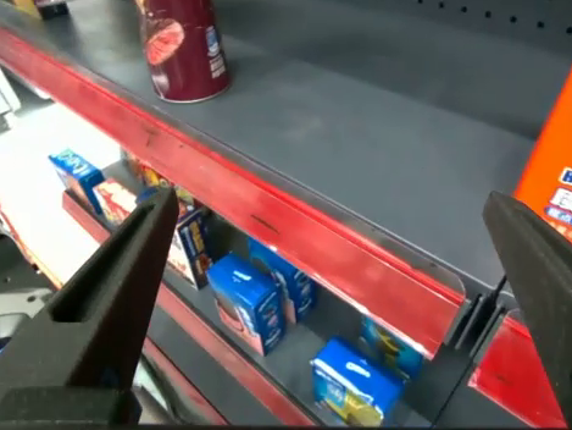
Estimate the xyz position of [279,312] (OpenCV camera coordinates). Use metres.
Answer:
(-0.007, 0.131, 0.539)

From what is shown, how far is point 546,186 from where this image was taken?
187 millimetres

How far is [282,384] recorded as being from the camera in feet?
1.738

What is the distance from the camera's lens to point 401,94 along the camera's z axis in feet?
1.007

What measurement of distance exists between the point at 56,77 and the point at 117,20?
4.03 inches

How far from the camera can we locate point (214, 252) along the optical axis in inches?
25.40

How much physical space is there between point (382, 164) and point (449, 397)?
40.4cm

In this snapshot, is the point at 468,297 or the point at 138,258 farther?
the point at 468,297

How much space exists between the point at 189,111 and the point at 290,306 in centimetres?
32.3

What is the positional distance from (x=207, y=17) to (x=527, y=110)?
0.795ft

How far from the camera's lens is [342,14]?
0.419m

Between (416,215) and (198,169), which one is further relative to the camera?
(198,169)

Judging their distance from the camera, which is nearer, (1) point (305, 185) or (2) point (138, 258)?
(2) point (138, 258)

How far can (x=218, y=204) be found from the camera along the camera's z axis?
11.31 inches

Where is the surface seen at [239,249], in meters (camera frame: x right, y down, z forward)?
(-0.070, 0.053, 0.612)

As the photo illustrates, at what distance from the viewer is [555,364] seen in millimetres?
85

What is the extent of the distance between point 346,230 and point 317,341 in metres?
0.378

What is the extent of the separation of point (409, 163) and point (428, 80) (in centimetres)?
10.5

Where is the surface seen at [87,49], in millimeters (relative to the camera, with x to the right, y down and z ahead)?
(-193, -161, 394)

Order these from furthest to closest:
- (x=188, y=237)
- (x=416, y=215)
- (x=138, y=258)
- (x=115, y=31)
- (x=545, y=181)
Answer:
(x=188, y=237) > (x=115, y=31) > (x=416, y=215) > (x=545, y=181) > (x=138, y=258)

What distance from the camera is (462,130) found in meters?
0.269

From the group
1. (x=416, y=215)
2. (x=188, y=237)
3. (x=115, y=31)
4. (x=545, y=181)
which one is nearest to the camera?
(x=545, y=181)

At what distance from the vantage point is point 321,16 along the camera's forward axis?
42.4 centimetres
